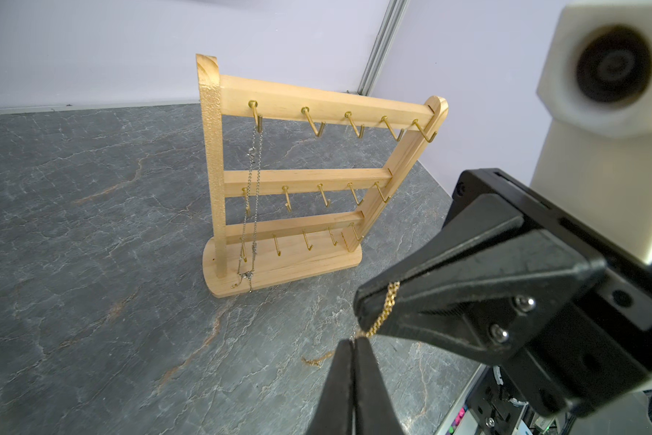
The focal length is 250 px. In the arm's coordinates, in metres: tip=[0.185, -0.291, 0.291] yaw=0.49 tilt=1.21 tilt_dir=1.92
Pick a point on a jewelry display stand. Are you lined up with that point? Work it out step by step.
Jewelry display stand: pixel (299, 178)
Where the gripper would land if it went straight down: (348, 352)
Offset right in the picture ~ -0.025 m
Offset up in the picture ~ 0.178 m
Picture right, in the arm's axes = (cos(yaw), sin(yaw)) = (cos(0.49), sin(0.49)) = (0.882, 0.471)
Picture up, in the arm's axes = (-sin(yaw), cos(yaw)) = (-0.471, 0.882)
Move = offset right * picture right + offset up * picture up = -0.025 * (0.882, 0.471) + 0.178 * (-0.471, 0.882) = (-0.106, 0.145) m
New position = tip + move = (0.185, -0.291) + (-0.106, 0.145) = (0.079, -0.146) m
Length of the move = sqrt((-0.106)**2 + 0.145**2) = 0.180 m
Lined up (within 0.02 m)? 0.180 >= 0.02, so no
